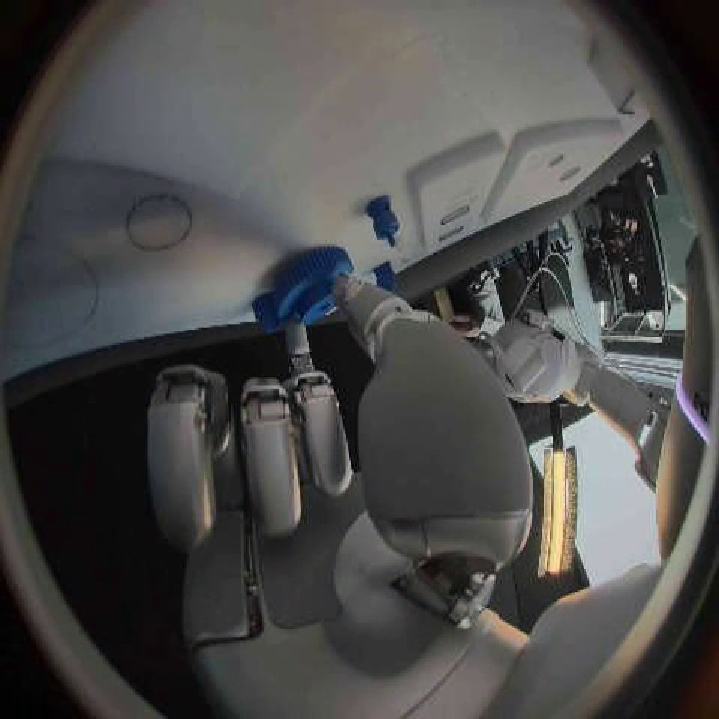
From the lens, the small blue peg at (384, 220) is about 98 millimeters away.
Measured point to point, the gear at (307, 286) and the small blue peg at (384, 220) are 59 millimeters apart.
The camera's distance to the gear at (307, 286) comes out to 128 millimeters.
The direct distance between the spot at pixel (438, 171) and the spot at pixel (189, 298) works out to 145 millimeters.
The 3D distance between the spot at pixel (225, 303) and the spot at pixel (280, 240) comes to 63 millimeters.
